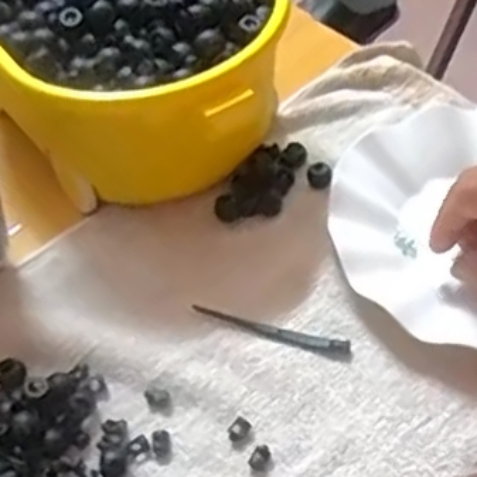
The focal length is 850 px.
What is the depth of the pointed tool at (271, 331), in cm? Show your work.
Edges: (193, 310), (350, 347)
Real size across the line of sight ≈ 9.0 cm
Size in pixels = √((350 - 193)² + (347 - 310)²) = 161 px
Depth = focal length × real size / size in pixels = 850 × 9.0 / 161 = 47.5 cm
